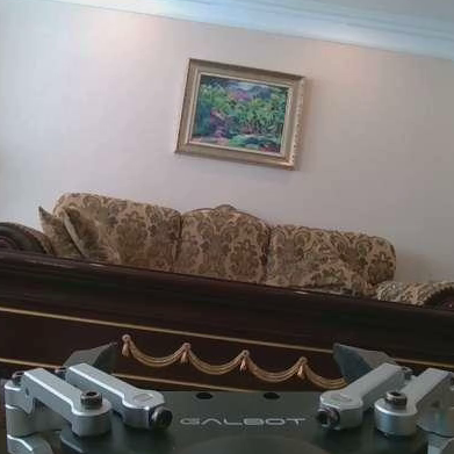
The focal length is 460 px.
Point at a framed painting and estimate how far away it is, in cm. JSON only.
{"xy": [242, 112], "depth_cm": 304.7}
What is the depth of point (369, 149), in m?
3.07
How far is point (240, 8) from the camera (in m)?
3.12
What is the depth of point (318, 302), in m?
0.82
